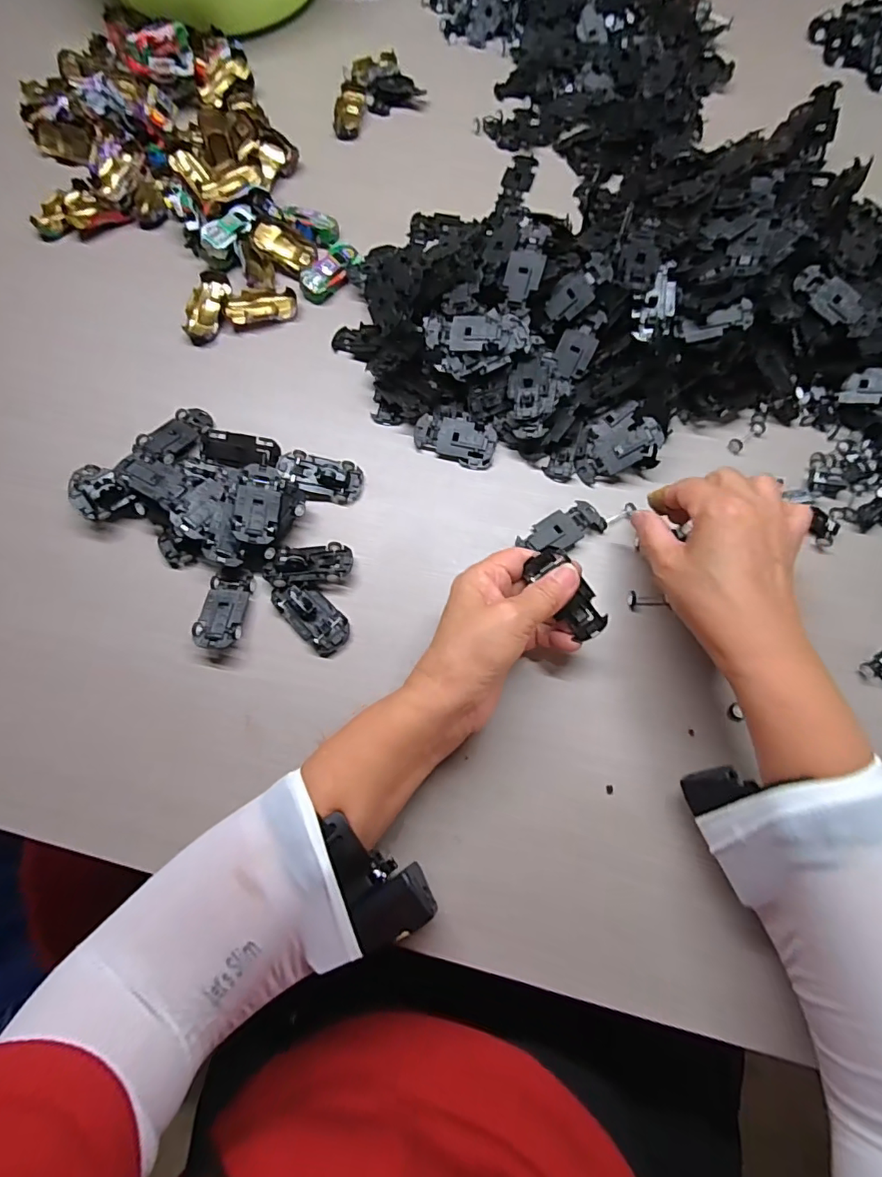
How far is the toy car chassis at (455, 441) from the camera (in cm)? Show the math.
Edge pixels: (415, 424), (495, 452)
Real size ≈ 6.8 cm
Size in the image = √((495 − 415)² + (452 − 424)²) = 85 px
Focal length ≈ 520 px
Distance from the camera = focal length × real size / size in the image = 520 × 6.8 / 85 = 41.6 cm
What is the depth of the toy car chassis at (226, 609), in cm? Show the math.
Edge pixels: (246, 571), (212, 656)
Real size ≈ 6.6 cm
Size in the image = √((246 − 212)² + (656 − 571)²) = 92 px
Distance from the camera = focal length × real size / size in the image = 520 × 6.6 / 92 = 37.3 cm
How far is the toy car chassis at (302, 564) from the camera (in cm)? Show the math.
Edge pixels: (262, 570), (354, 561)
Real size ≈ 6.8 cm
Size in the image = √((354 − 262)² + (570 − 561)²) = 92 px
Distance from the camera = focal length × real size / size in the image = 520 × 6.8 / 92 = 38.4 cm
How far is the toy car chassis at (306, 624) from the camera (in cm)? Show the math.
Edge pixels: (276, 588), (339, 651)
Real size ≈ 6.4 cm
Size in the image = √((339 − 276)² + (651 − 588)²) = 89 px
Distance from the camera = focal length × real size / size in the image = 520 × 6.4 / 89 = 37.4 cm
